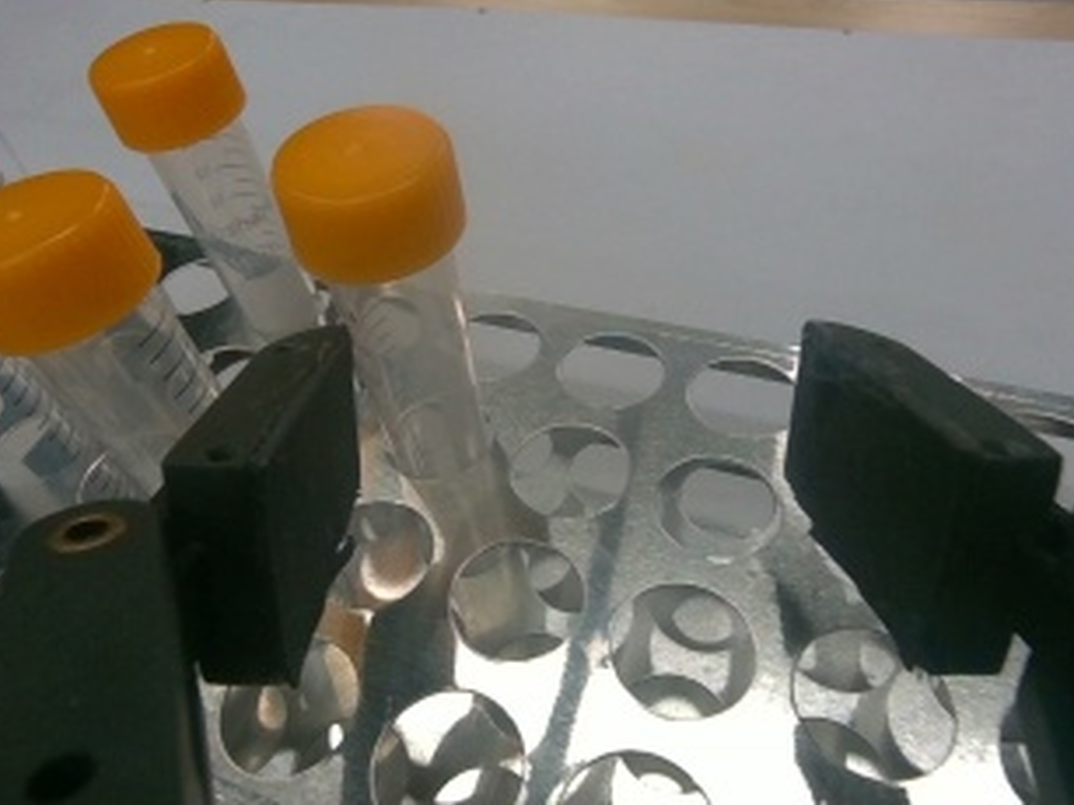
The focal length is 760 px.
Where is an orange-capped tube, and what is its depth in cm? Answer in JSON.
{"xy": [43, 257], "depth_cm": 7.7}
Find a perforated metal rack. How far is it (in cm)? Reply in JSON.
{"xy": [599, 638], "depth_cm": 10.3}
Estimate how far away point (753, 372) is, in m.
0.137
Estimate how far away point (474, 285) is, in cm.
27.4
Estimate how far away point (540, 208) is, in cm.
30.3
